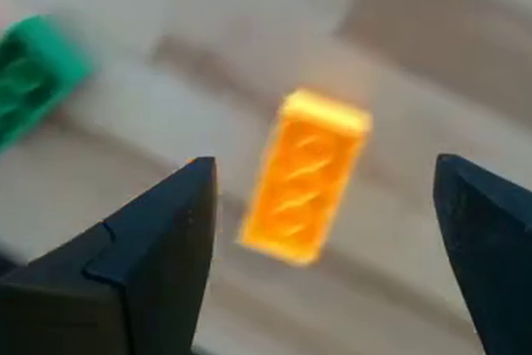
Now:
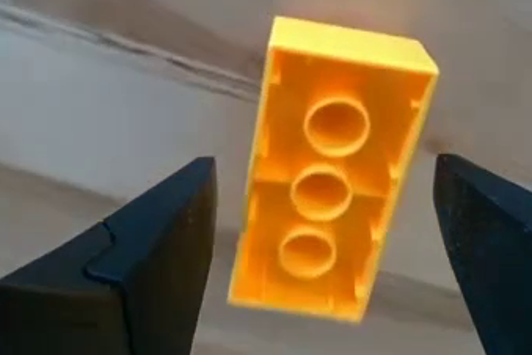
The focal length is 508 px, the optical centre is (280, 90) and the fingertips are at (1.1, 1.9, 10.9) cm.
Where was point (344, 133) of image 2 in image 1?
[318, 153]
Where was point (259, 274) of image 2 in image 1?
[257, 231]
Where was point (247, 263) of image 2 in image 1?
[251, 223]
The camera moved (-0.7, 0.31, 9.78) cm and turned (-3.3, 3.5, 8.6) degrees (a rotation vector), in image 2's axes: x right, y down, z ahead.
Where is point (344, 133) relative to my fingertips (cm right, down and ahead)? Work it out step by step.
Same point in image 1: (318, 153)
Lens distortion: small
Corrected for the turn = (318, 153) rotated by (3.3, -3.5, -8.6) degrees = (294, 119)
Disparity in x = 294 − 344 = -50 px
Pixels from centre = 294 − 280 = 14 px
Depth = (focal length × move right − pixels from centre × move ahead) / disparity = (508 × (-0.7) − 14 × 9.78) / (-50) = (-355.6 − 136.92) / (-50) = -492.52 / (-50) = 9.9 cm
Right of the camera = (x − centre x) × depth / focal length = (344 − 280) × 9.9 / 508 = 1.2 cm
Down from the camera = (y − centre y) × depth / focal length = (133 − 90) × 9.9 / 508 = 0.8 cm
Offset = (right, down, depth) − fingertips = (1.2, 0.8, 9.9) − (1.1, 1.9, 10.9) = (0.1, -1.1, -1.0) cm
If I closed now, would that point be between the fingertips? maybe
